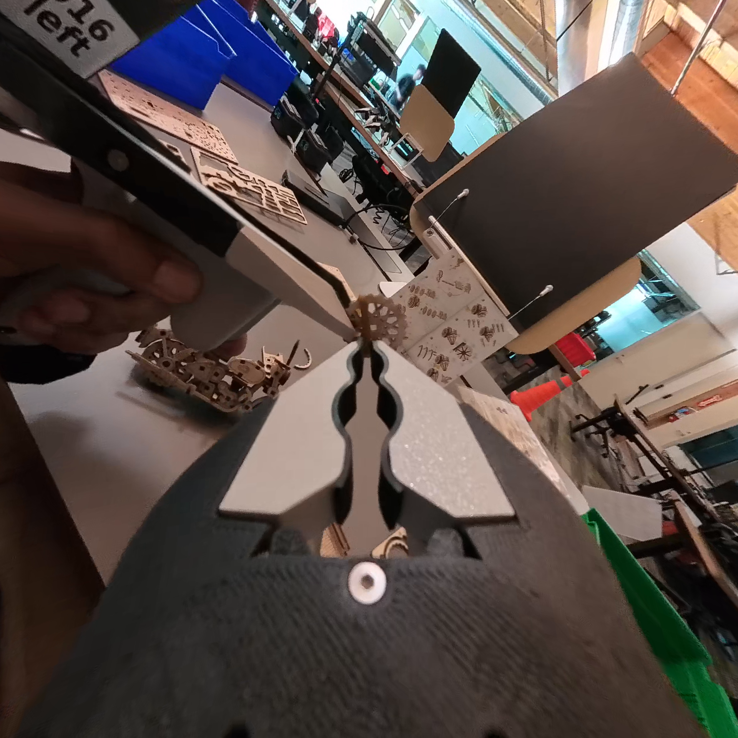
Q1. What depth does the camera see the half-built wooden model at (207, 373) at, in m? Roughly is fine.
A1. Somewhere near 0.23 metres.

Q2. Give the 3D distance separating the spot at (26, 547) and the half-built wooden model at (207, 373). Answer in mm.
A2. 125 millimetres

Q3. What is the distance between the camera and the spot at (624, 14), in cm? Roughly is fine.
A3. That's 281 centimetres.

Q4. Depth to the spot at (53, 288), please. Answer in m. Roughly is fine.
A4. 0.12 metres, roughly.

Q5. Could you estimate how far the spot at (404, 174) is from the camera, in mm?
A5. It's 1812 millimetres away.

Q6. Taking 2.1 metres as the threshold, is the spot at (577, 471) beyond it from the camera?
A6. Yes

